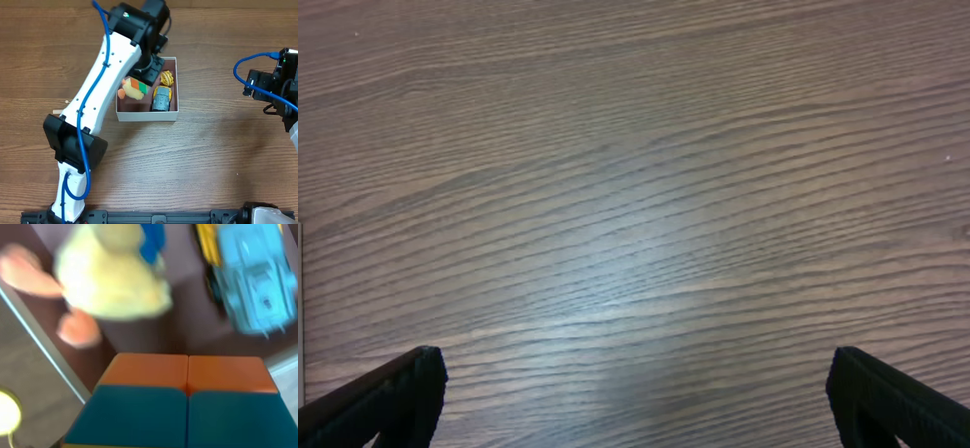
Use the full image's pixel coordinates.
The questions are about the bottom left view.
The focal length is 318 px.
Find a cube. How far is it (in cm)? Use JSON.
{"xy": [186, 429], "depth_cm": 6.7}
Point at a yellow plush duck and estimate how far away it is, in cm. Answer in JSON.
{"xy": [113, 265], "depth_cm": 20.6}
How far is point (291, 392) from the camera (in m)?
0.320
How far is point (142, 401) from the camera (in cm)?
7.5
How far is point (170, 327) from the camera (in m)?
0.292
